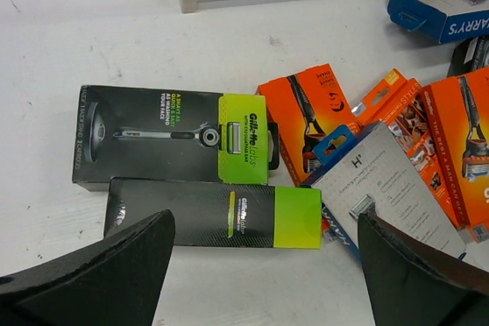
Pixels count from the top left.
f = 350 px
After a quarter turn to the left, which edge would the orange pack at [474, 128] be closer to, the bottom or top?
top
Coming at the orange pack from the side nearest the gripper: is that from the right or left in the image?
left
